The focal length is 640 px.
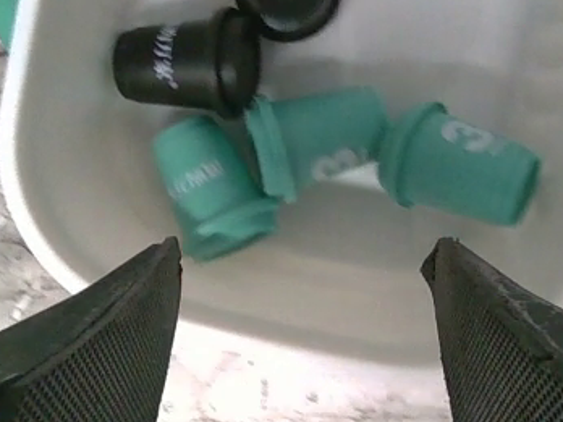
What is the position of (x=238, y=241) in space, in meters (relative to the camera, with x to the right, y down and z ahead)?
(-0.013, 0.010, 0.206)

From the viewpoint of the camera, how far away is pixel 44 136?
183 mm

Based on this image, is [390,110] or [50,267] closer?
[50,267]

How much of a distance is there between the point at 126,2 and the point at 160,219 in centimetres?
7.7

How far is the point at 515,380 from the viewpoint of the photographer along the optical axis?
9.1 cm

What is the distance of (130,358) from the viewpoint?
0.368 feet

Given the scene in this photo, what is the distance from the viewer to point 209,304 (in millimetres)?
183

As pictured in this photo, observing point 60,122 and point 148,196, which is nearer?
point 60,122

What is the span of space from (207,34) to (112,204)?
0.065 m

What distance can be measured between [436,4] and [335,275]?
103 millimetres

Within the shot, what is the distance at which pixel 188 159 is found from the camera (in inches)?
8.04

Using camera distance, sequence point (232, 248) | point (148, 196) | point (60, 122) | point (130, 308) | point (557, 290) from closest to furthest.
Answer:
point (130, 308) → point (557, 290) → point (60, 122) → point (232, 248) → point (148, 196)

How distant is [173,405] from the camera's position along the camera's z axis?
0.802 feet

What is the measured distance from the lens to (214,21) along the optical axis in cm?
19.4

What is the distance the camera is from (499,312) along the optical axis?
9.9 cm

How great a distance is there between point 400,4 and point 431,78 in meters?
0.028

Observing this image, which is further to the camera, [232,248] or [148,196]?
[148,196]

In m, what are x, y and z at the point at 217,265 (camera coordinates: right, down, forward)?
(-0.023, 0.020, 0.232)

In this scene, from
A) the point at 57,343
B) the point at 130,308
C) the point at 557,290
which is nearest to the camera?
the point at 57,343

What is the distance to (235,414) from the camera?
243mm

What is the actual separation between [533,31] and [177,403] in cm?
18.8

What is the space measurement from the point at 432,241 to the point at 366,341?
0.211 ft

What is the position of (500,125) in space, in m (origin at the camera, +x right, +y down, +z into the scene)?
(0.078, -0.031, 0.221)
